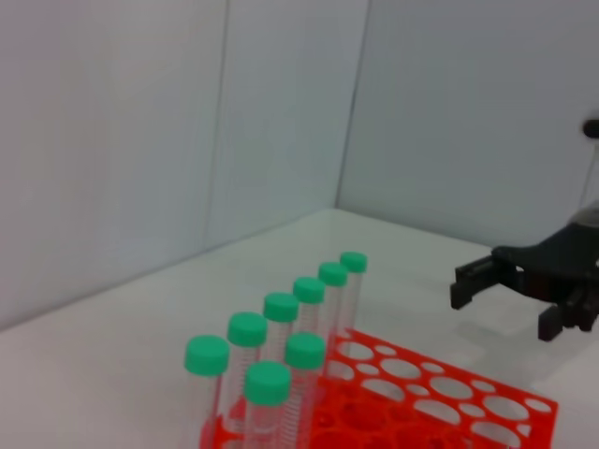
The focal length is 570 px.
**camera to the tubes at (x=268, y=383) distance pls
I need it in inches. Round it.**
10 in

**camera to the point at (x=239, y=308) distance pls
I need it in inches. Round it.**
23 in

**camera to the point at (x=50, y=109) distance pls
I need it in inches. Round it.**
18 in

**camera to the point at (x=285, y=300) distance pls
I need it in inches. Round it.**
13 in

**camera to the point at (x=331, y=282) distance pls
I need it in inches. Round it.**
15 in

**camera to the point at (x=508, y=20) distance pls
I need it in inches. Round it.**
33 in

